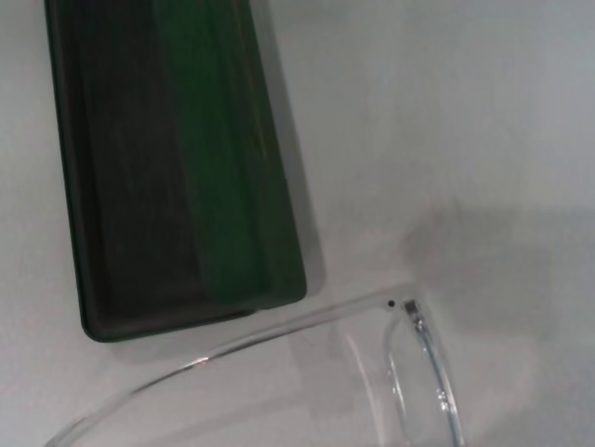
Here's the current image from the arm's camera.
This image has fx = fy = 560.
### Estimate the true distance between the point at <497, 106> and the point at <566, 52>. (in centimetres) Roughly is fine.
5 cm

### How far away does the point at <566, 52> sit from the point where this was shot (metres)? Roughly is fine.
0.27 m

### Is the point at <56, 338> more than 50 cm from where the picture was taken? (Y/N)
N

